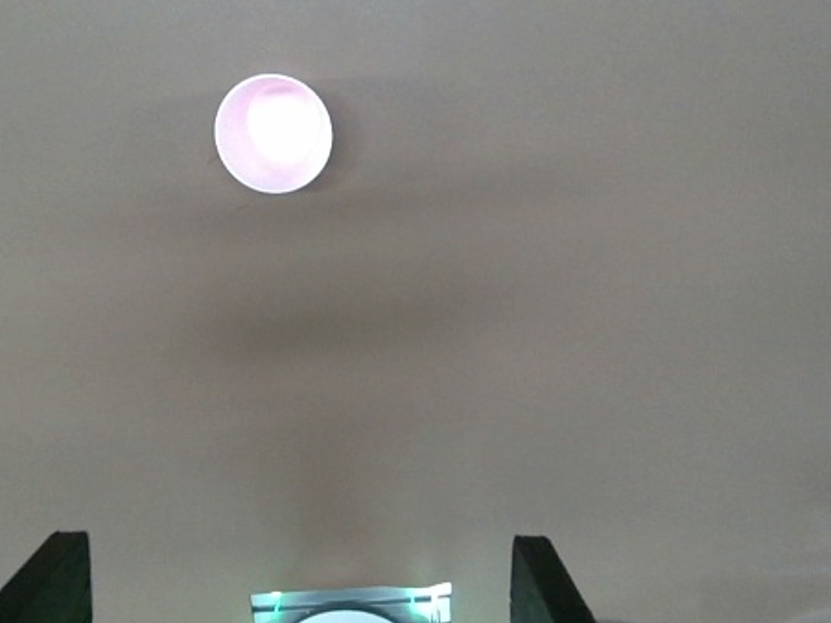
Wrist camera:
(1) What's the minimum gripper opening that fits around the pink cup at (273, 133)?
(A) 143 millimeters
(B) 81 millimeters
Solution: (B)
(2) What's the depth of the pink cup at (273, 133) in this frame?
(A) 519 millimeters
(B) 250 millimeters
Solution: (A)
